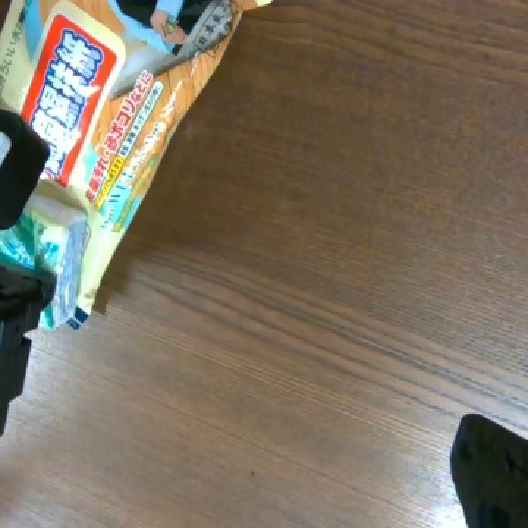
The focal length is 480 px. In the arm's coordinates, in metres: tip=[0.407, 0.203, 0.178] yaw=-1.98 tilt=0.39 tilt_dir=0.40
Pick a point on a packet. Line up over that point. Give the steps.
Packet: at (101, 66)
Going straight down, the gripper lands at: (316, 274)
Offset right in the image ≈ -0.109 m
Offset up in the image ≈ 0.110 m
Image right, in the arm's axes = (cos(yaw), sin(yaw)) = (cos(-1.98), sin(-1.98)) = (-0.398, -0.917)
Image up, in the arm's axes = (-sin(yaw), cos(yaw)) = (0.917, -0.398)
Move = offset right * image right + offset up * image up = -0.109 * (-0.398, -0.917) + 0.110 * (0.917, -0.398) = (0.144, 0.056) m
Target = tip + move = (0.407, 0.203) + (0.144, 0.056) = (0.551, 0.259) m
Distance to move = sqrt(0.144^2 + 0.056^2) = 0.155 m
Lined up before the move (within 0.02 m)? 0.155 >= 0.02, so no
